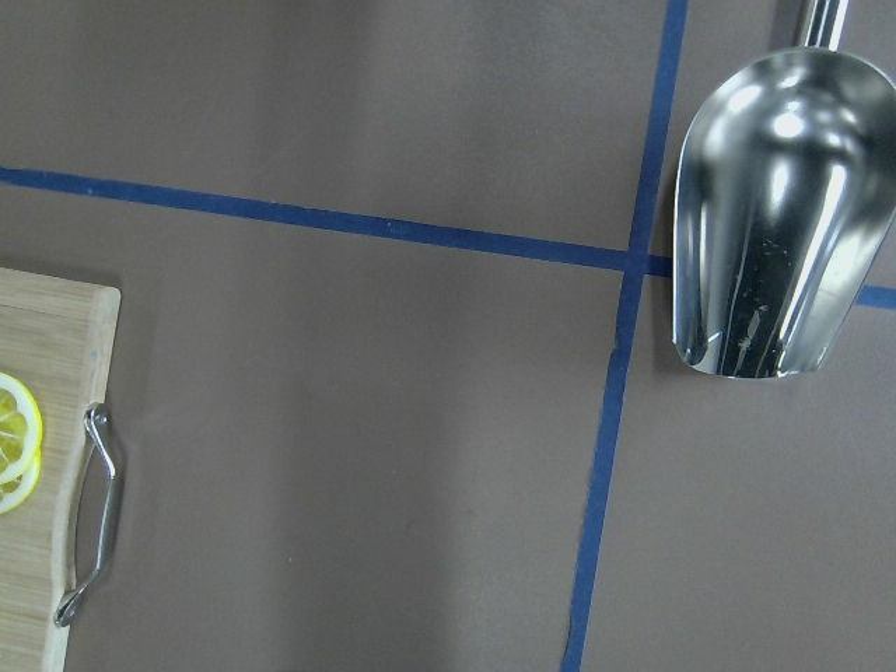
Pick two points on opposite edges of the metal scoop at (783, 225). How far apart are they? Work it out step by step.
Real size ≈ 14.4 cm
Edge pixels: (783, 49), (783, 377)
Size in pixels = 377 - 49 = 328 px
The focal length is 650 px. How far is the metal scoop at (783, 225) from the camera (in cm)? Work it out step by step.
Distance from the camera = focal length × real size / size in pixels = 650 × 14.4 / 328 = 28.5 cm
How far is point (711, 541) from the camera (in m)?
0.324
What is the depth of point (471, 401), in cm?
33.2
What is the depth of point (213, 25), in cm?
33.8
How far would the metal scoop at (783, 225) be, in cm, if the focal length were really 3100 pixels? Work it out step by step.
Distance from the camera = focal length × real size / size in pixels = 3100 × 14.4 / 328 = 136.1 cm
